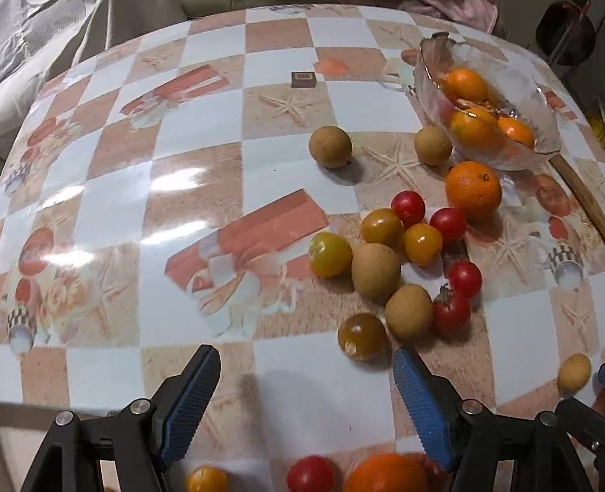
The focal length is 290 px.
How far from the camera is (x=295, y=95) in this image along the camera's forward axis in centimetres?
19.8

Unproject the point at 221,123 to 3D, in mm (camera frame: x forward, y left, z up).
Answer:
(188, 58, 89)

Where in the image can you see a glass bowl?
[533, 95]

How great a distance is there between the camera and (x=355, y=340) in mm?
118

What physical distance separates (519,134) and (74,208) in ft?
1.08

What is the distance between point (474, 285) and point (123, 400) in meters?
0.20

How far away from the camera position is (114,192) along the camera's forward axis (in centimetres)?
16.9

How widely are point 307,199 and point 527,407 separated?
190 mm

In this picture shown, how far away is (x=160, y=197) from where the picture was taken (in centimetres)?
16.6

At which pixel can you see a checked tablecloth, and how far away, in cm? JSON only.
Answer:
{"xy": [210, 150], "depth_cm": 17.8}

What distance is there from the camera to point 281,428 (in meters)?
0.12

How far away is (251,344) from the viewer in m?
0.13

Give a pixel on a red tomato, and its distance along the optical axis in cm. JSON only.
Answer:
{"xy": [309, 476], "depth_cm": 9.5}

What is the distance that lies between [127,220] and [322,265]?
12.8 cm

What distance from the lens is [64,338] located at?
0.13 metres

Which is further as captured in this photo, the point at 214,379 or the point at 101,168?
the point at 101,168

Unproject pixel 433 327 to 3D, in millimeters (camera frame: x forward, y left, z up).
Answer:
(137, -70, -42)

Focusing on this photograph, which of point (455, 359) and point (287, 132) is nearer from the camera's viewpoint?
point (455, 359)

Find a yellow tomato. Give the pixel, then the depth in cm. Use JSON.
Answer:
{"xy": [206, 482], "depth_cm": 9.3}

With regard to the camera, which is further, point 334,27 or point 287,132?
point 334,27

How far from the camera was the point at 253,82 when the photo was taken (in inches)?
8.08
